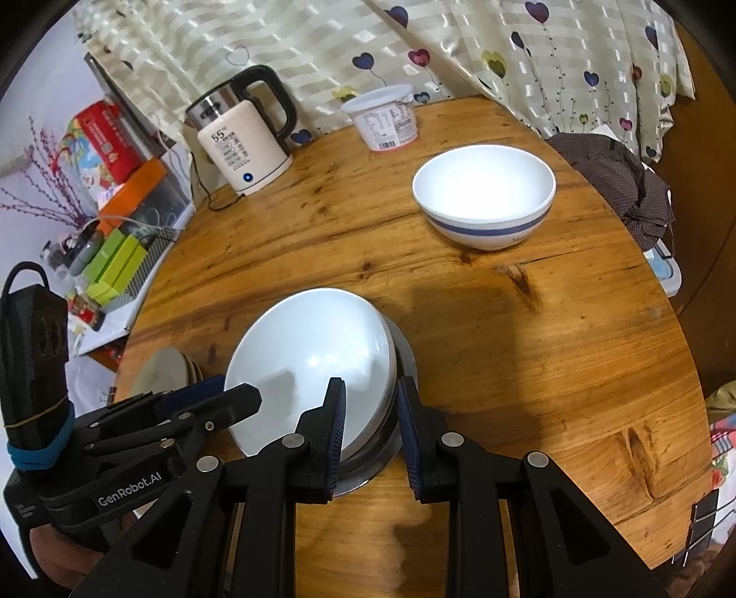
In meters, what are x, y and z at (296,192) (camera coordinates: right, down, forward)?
(-0.112, -0.190, 0.414)

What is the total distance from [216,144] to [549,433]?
615 millimetres

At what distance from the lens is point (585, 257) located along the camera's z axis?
0.18 metres

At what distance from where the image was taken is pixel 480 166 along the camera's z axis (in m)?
0.21

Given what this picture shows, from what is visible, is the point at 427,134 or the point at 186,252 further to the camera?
the point at 186,252

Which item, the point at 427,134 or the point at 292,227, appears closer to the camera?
the point at 292,227

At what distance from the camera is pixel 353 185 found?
1.184 ft

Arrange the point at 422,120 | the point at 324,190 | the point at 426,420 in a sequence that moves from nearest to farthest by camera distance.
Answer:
the point at 426,420, the point at 324,190, the point at 422,120

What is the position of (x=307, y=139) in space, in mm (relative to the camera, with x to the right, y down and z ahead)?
(-140, -407, 568)

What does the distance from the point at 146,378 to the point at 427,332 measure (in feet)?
1.08

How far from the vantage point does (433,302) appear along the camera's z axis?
0.699ft

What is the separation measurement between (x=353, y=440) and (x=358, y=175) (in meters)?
0.36

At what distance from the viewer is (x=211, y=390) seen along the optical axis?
0.17 metres

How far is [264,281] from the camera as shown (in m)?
0.31

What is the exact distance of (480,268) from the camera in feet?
0.70

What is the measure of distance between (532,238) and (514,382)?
0.424 feet

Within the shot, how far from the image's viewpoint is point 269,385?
0.17 m

